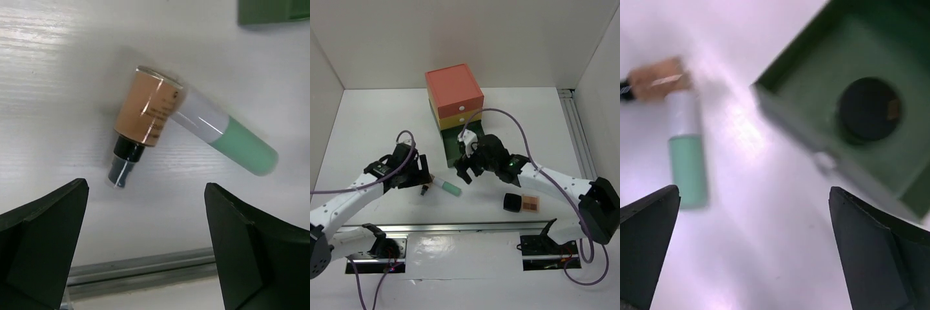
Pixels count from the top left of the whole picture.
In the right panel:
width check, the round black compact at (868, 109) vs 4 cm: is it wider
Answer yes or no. yes
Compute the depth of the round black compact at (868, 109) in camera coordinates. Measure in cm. The camera sees the round black compact at (868, 109) at a depth of 24.3 cm.
